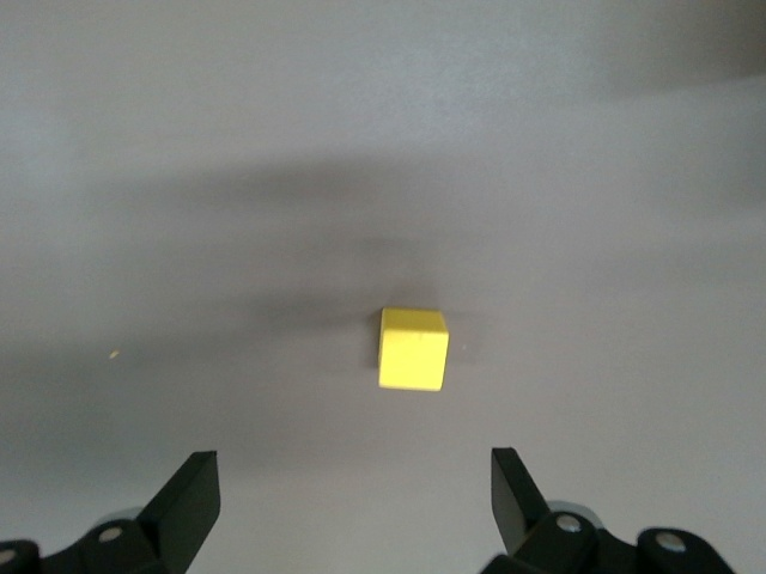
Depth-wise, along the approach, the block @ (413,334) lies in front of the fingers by 18.8 cm.
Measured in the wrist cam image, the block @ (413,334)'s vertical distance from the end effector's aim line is 0.4 cm up.
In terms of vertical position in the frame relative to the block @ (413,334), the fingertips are further down.
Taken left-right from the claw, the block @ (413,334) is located 3.3 cm to the right.
